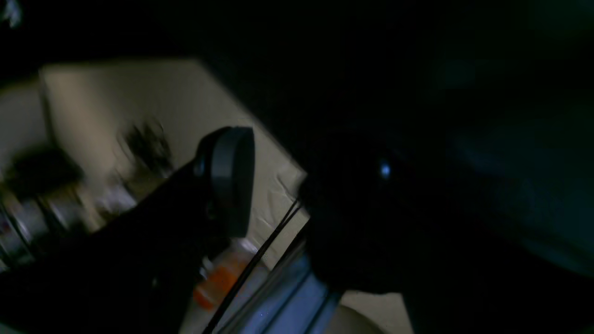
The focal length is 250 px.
(1) What distance is pixel [532, 41] from the camera at?
Solution: 10.0 centimeters.
(2) depth of pixel [459, 82]
Solution: 12.0 centimeters.
(3) pixel [229, 80] or pixel [504, 142] nearer to camera
Solution: Pixel [504, 142].
(4) What's the depth to pixel [549, 163]?
Solution: 11.4 centimeters.
(5) Along the viewing direction, how far away is pixel [526, 228]?
Solution: 13.0 centimeters.
(6) distance pixel [530, 118] and pixel [504, 142]
Solution: 1.4 centimeters.
